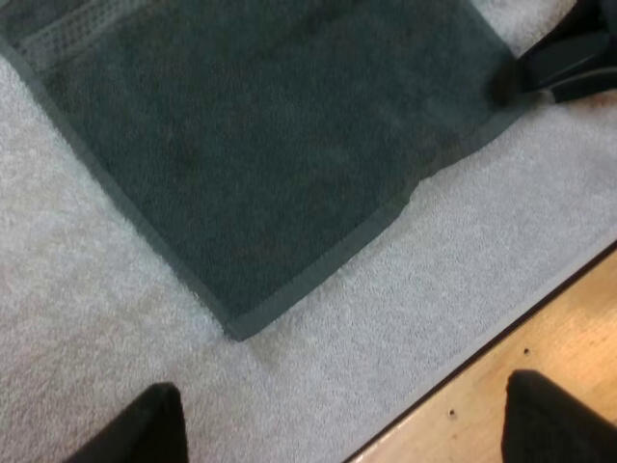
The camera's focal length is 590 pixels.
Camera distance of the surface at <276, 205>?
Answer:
Approx. 38.0 cm.
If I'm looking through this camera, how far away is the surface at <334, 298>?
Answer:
Approx. 38.1 cm.
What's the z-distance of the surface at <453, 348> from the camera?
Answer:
Approx. 39.0 cm.
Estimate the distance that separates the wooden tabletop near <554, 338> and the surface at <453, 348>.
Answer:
Approx. 7.3 cm.
